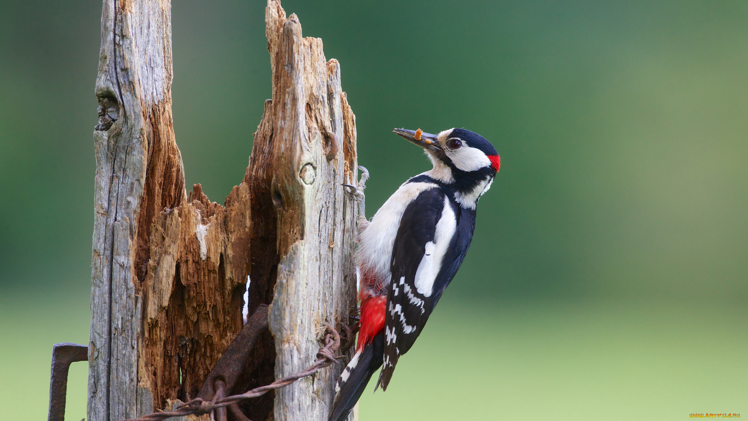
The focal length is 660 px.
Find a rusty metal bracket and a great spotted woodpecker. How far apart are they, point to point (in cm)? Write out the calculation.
Rusty metal bracket: pixel (234, 359), depth ~ 36.8 cm
Great spotted woodpecker: pixel (414, 252), depth ~ 47.9 cm
Difference in the image plane ~ 12.0 cm
Depth difference = 47.9 - 36.8 = 11.1 cm
Distance = sqrt(difference in the image plane**2 + depth difference**2) = sqrt(12.0**2 + 11.1**2) = 16.3 cm
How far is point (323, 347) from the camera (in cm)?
37.5
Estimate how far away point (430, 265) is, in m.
0.484
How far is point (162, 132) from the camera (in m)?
0.364
